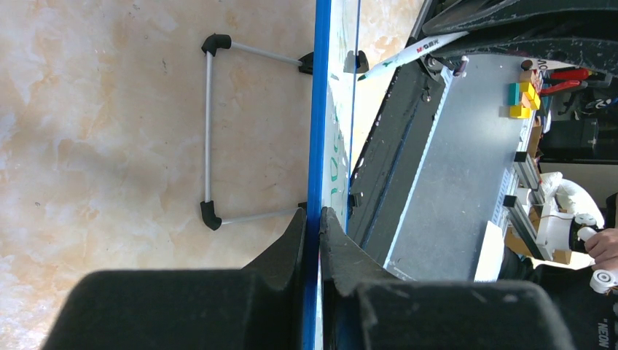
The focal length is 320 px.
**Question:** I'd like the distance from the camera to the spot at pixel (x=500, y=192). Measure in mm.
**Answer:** 736 mm.

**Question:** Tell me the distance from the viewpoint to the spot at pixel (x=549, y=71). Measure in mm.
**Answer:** 921 mm.

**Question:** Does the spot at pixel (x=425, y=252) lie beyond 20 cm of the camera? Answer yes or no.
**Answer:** Yes.

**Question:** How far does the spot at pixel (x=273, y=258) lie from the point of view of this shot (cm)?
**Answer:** 8.7 cm.

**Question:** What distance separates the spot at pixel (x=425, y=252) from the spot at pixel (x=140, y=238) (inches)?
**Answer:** 16.8 in.

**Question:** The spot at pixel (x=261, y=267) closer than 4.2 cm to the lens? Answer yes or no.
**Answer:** No.

